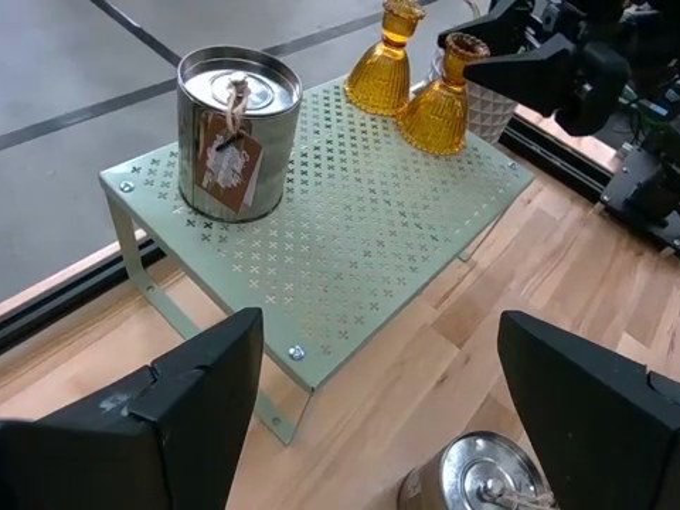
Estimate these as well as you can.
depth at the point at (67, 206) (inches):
59.5
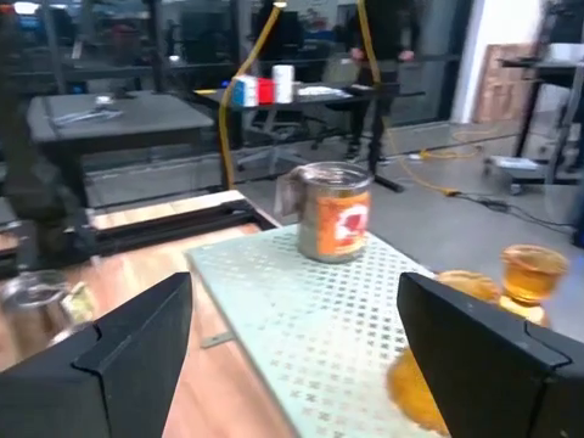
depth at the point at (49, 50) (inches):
118.9
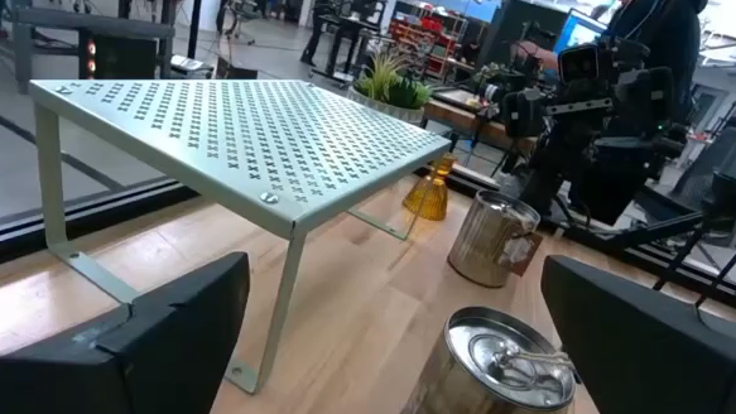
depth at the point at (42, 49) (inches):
107.1
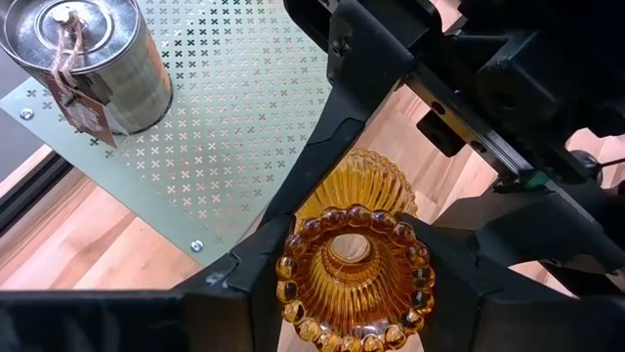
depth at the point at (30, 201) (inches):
13.7
